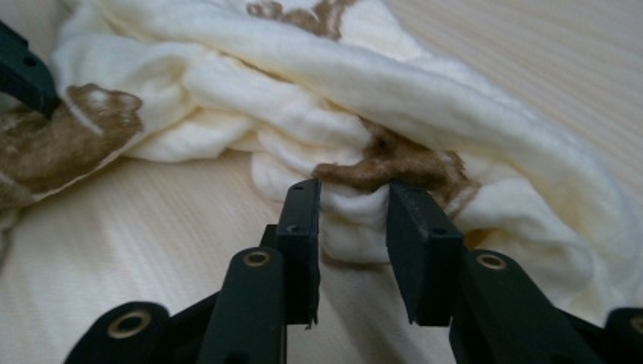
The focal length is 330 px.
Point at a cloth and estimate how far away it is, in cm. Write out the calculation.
Position in the image: (297, 81)
Edge pixels: (59, 37), (634, 215)
Size in the image = sqrt((634 - 59)^2 + (215 - 37)^2) = 602 px
True size ≈ 18.4 cm
Distance = focal length * true size / size in the image = 330 * 18.4 / 602 = 10.1 cm
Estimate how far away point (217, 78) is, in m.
0.099
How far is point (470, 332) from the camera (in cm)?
6.1
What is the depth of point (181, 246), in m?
0.116
